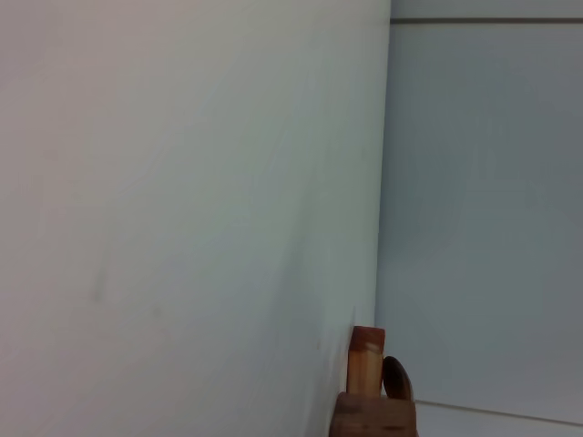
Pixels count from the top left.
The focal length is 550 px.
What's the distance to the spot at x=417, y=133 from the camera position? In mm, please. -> ~452 millimetres.
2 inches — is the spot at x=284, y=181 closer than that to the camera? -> No.
